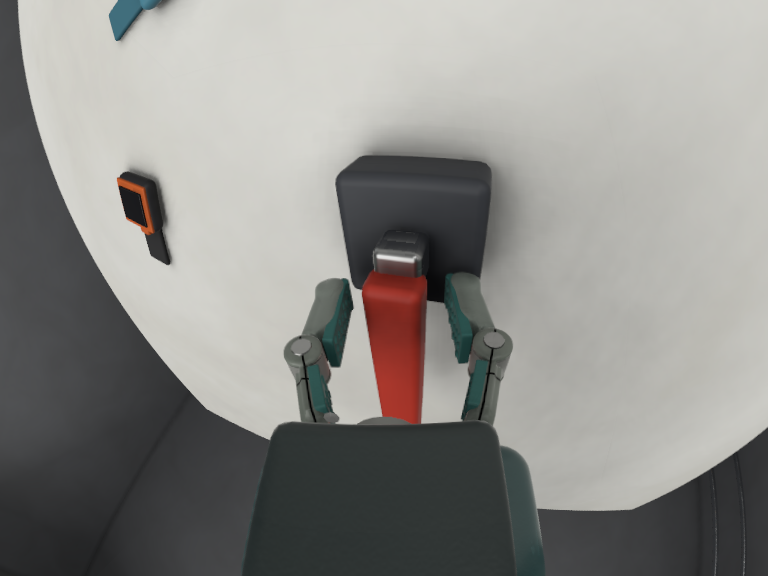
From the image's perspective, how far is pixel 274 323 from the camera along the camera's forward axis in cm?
25.1

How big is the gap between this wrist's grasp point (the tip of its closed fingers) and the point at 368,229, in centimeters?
3.3

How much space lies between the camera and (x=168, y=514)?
1.361 m

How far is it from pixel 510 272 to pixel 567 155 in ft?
0.215

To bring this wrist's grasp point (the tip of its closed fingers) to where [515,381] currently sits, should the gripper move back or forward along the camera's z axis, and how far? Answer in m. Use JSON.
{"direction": "forward", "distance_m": 0.083}

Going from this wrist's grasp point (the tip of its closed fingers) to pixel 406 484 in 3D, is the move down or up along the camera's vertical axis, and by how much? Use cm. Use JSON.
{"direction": "down", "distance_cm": 1.6}

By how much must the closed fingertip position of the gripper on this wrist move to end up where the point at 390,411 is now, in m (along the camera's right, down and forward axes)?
(-0.002, 0.061, 0.041)

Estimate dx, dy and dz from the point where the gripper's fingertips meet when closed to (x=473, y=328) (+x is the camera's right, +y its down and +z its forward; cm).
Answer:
(2.4, 0.7, -2.1)

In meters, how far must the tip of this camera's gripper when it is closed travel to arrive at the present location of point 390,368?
0.031

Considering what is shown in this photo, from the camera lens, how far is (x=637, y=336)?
144 millimetres

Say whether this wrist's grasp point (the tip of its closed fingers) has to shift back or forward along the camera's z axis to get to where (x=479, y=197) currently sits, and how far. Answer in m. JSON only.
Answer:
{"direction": "back", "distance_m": 0.020}

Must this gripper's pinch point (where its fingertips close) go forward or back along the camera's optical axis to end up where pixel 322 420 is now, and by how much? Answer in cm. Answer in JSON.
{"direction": "back", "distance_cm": 4.1}

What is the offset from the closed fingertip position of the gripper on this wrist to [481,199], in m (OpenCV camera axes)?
(0.028, -0.037, -0.019)

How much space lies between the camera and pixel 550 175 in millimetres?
112

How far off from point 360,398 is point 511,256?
0.210 meters

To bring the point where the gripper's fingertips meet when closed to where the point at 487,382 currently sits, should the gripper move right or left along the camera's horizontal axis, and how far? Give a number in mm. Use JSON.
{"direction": "right", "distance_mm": 23}

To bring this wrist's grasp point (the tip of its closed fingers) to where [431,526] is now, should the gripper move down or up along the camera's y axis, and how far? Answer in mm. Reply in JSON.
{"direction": "down", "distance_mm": 19}

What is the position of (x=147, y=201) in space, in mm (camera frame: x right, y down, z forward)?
(-181, -66, 184)

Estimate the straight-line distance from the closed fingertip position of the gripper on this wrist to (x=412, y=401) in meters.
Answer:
0.057

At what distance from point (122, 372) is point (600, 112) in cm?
241.9
